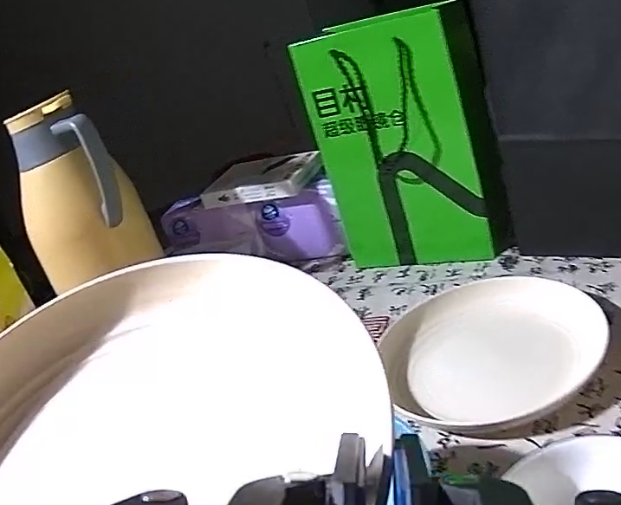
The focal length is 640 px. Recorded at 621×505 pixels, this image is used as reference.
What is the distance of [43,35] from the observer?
11.005 ft

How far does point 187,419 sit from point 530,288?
0.446 metres

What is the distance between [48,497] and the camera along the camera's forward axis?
0.193 m

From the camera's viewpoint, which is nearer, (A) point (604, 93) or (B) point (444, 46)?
(A) point (604, 93)

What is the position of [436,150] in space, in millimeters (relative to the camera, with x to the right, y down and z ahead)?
(129, -107, 659)

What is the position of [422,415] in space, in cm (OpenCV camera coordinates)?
(8.9, 13.0, 50.0)

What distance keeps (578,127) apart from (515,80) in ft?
0.250

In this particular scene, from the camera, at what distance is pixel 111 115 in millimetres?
3483

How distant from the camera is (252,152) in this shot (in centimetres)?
333.6

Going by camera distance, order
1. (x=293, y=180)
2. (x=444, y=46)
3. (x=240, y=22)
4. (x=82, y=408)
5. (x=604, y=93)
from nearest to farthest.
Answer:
(x=82, y=408)
(x=604, y=93)
(x=444, y=46)
(x=293, y=180)
(x=240, y=22)

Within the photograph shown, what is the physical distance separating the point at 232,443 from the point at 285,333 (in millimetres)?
37

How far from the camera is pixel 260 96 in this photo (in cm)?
316.5

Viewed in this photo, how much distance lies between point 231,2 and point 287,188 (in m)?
2.495

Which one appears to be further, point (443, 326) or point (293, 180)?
point (293, 180)

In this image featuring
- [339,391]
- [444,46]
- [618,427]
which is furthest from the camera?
[444,46]

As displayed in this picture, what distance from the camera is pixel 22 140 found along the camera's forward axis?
66.9 centimetres

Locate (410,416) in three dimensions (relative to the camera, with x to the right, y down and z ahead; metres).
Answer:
(0.080, 0.131, 0.502)

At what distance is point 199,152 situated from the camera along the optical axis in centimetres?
343.0

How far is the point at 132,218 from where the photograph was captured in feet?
2.372

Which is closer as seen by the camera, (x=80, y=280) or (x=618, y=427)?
(x=618, y=427)

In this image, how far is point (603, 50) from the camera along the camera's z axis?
0.521m

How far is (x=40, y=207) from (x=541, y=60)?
549 millimetres

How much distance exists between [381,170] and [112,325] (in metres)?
0.503
